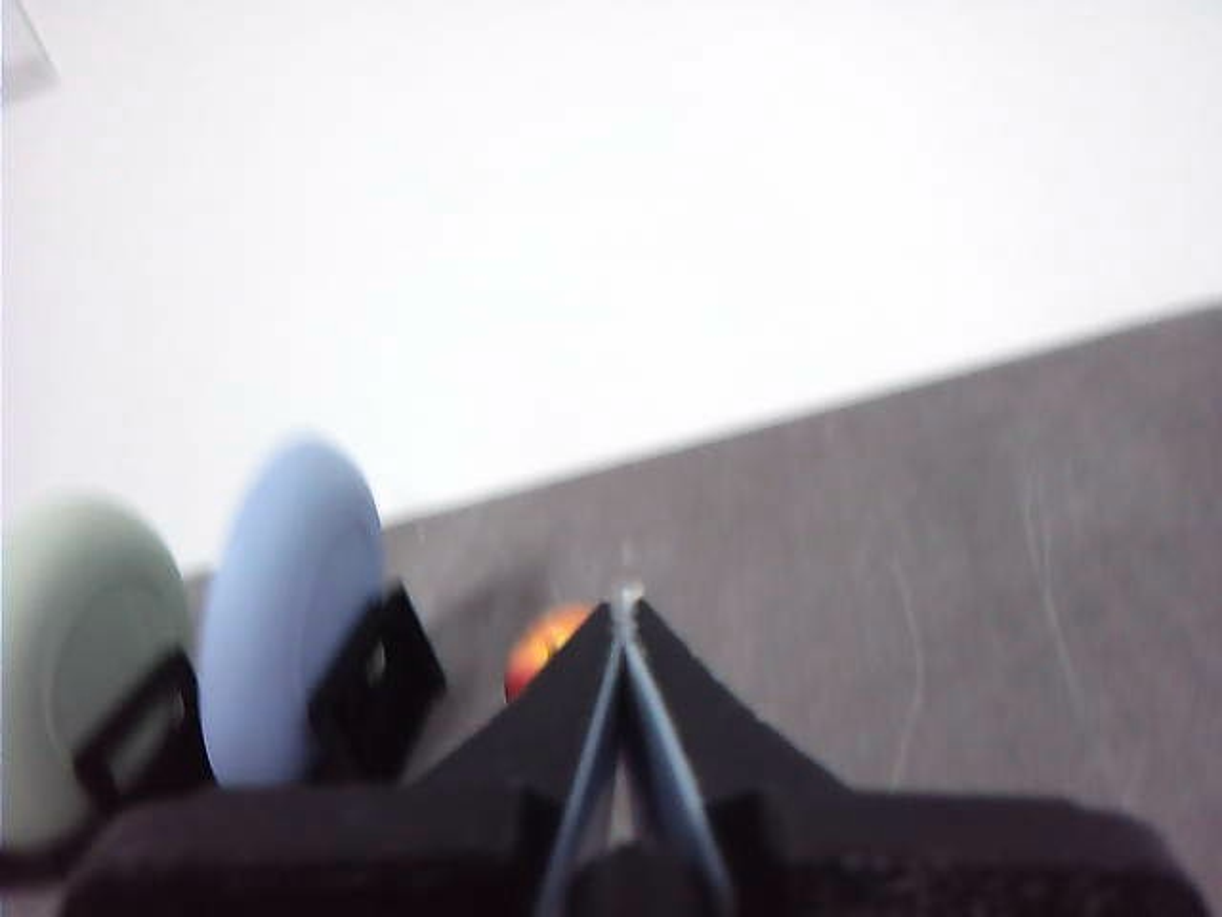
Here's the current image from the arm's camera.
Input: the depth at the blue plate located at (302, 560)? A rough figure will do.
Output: The scene depth at the blue plate located at (302, 560) is 44 cm.
